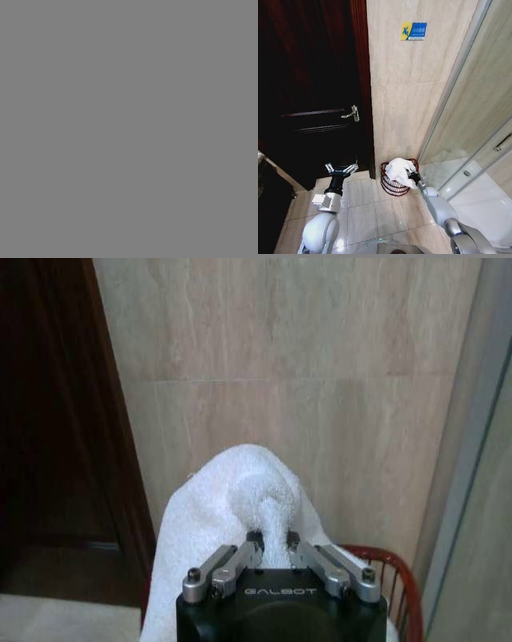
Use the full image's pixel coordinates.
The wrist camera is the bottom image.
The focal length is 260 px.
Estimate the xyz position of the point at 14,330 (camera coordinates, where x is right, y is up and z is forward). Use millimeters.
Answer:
(-466, 174, 490)

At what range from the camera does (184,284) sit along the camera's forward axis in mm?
327

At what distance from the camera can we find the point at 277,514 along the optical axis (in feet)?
0.611

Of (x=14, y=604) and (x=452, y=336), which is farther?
(x=14, y=604)

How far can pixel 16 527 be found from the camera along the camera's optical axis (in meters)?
0.693

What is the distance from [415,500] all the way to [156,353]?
0.408 m

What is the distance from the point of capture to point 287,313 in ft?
1.056

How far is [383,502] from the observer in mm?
394

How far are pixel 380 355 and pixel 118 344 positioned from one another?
1.163 ft

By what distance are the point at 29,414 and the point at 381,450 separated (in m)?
0.695

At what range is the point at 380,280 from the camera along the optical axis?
0.297m

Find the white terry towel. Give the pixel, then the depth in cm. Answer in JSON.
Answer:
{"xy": [240, 506], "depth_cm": 19.3}

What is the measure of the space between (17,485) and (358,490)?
78.7 cm

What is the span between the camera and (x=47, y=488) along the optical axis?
624 mm

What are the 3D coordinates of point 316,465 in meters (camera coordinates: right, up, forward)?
(0.085, -0.013, 0.389)

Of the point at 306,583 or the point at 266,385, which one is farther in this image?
the point at 266,385

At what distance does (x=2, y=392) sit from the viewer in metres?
0.544

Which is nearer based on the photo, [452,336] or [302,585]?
[302,585]
